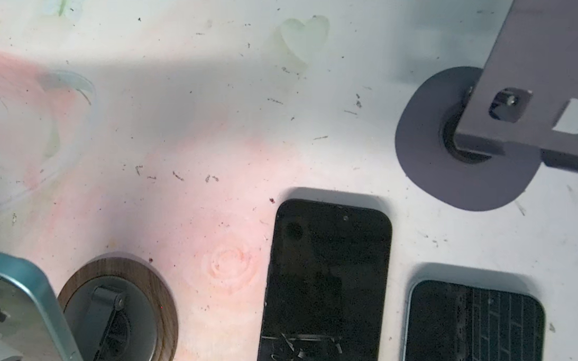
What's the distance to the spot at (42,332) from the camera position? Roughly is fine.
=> It's 11cm away.
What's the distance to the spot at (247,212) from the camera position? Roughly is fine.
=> It's 25cm away.
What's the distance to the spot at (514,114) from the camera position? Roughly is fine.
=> It's 19cm away.
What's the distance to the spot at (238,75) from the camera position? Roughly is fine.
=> It's 26cm away.
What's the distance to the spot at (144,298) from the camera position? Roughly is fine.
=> It's 23cm away.
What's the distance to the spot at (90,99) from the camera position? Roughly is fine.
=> It's 26cm away.
